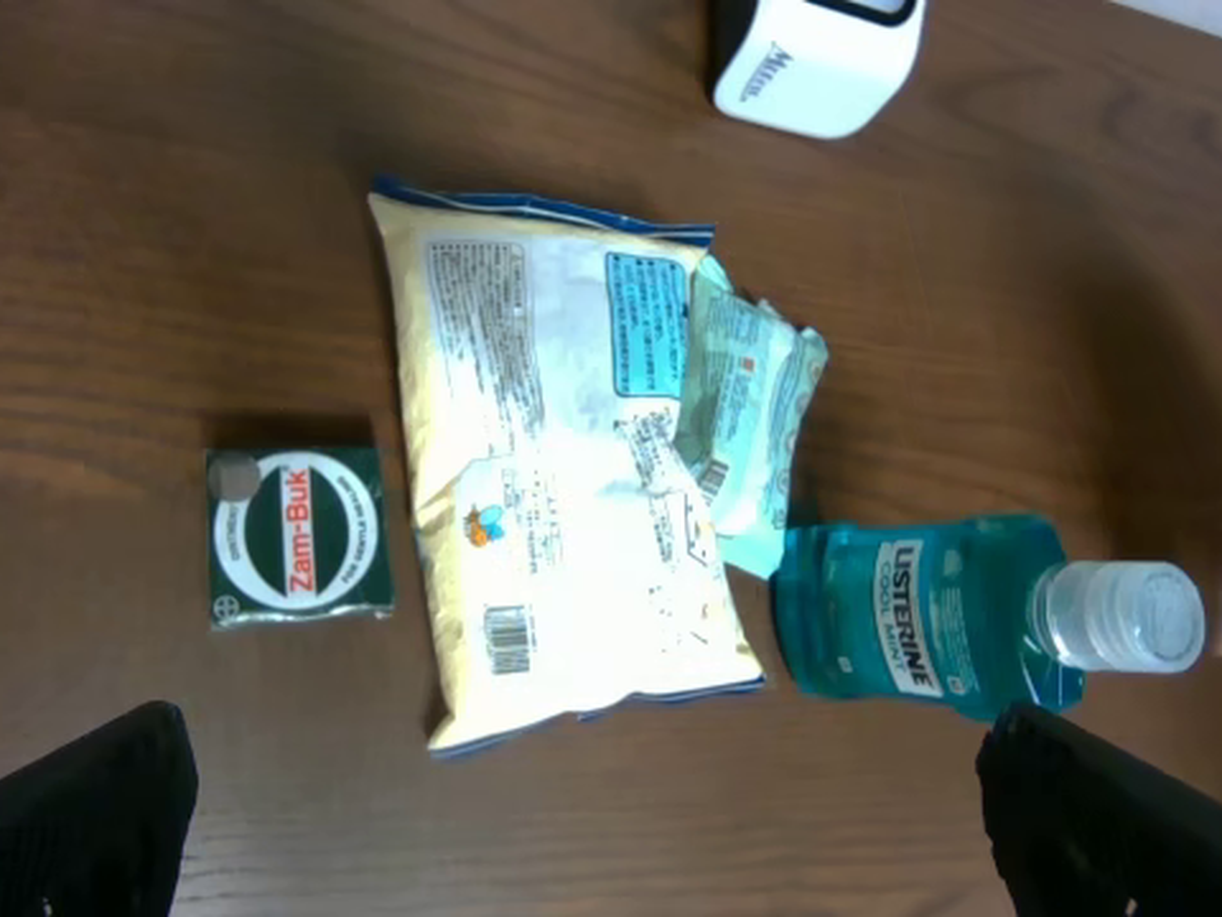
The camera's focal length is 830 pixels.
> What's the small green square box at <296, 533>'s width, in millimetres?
59
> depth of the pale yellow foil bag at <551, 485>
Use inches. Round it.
12
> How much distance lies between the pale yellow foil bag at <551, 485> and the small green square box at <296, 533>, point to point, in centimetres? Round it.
9
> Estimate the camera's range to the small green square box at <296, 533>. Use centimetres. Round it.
29
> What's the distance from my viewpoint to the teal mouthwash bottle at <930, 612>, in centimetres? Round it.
29
